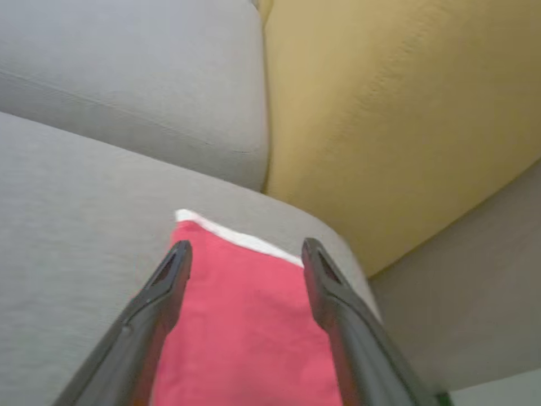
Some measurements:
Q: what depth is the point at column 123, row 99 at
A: 38.6 cm
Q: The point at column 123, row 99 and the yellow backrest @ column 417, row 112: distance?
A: 38.5 cm
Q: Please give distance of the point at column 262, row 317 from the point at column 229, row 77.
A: 51.5 cm
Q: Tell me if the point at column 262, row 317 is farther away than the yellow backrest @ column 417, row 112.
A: No
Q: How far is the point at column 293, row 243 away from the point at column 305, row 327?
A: 10.8 cm
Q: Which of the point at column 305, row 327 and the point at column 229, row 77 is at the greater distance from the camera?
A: The point at column 229, row 77
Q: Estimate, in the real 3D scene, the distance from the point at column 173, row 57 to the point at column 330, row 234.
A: 42.5 cm
